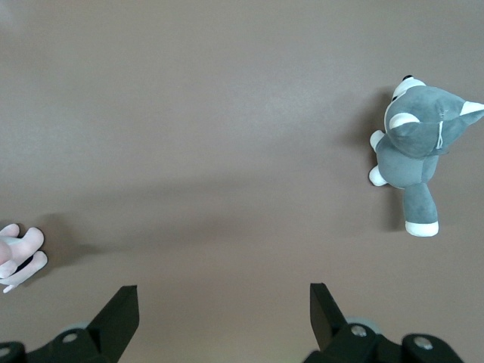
> How far left or right, up or down, and forward or back must the fingertips move to reach the toy @ <427, 117> (inches)? Reply in plain English.
Along the gripper's own axes, the toy @ <427, 117> is offset from the fingertips by 11.3in right, 4.9in up and 11.1in forward.
